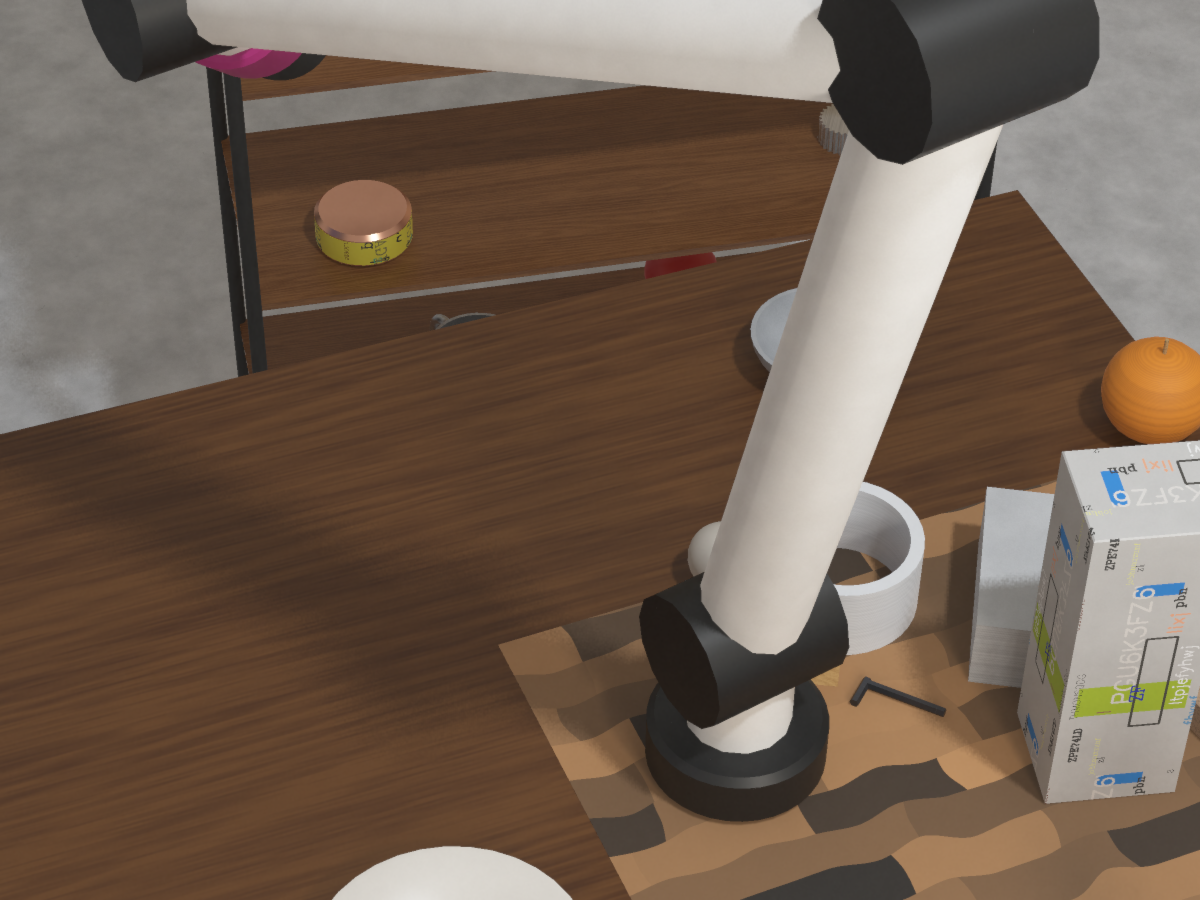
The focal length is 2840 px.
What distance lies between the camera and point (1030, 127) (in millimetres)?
3372

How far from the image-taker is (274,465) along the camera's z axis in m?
1.685

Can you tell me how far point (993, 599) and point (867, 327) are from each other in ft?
1.276

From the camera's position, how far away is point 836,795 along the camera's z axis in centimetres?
150.8

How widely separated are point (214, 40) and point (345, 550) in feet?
1.325

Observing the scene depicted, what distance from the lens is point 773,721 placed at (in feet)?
4.833

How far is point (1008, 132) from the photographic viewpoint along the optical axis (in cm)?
336.4

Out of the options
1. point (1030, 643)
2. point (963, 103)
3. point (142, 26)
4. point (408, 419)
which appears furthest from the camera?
point (408, 419)

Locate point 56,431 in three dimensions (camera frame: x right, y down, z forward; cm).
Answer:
(-32.6, -1.1, 170.4)

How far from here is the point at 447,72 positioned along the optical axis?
90.90 inches

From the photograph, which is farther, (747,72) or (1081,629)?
(1081,629)

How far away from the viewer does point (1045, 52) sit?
1070 millimetres

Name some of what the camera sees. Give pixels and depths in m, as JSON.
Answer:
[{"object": "box", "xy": [1116, 624], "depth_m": 1.412}]

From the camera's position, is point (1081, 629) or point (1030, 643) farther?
point (1030, 643)

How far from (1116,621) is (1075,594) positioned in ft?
0.080

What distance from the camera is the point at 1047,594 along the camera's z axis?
1.465 meters

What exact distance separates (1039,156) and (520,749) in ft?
6.408

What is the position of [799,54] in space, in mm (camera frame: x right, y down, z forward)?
(78, -154, 1106)
